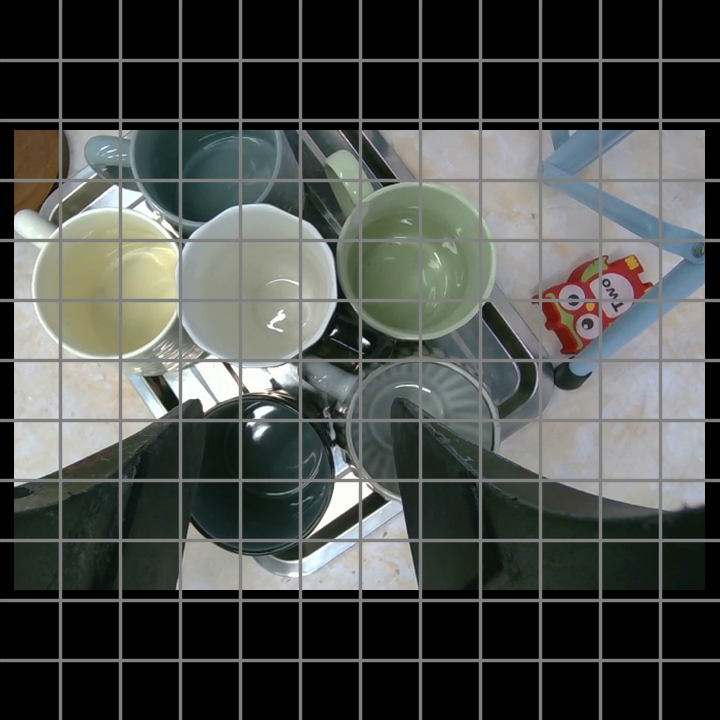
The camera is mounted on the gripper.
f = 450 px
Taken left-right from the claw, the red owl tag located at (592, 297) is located 0.20m right.
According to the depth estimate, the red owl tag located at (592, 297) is 0.30m from the camera.
